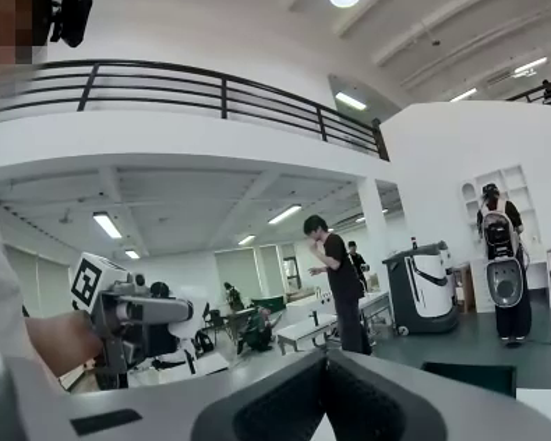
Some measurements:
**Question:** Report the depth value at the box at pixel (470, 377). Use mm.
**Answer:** 272 millimetres

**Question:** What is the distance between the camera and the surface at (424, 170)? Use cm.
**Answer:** 288.7 centimetres

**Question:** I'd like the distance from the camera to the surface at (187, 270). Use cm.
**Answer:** 621.9 centimetres

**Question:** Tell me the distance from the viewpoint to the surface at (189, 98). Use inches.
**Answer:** 92.4 inches

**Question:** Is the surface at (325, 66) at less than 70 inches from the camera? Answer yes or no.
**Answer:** No

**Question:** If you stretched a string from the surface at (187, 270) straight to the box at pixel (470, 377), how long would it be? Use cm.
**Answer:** 678.7 centimetres

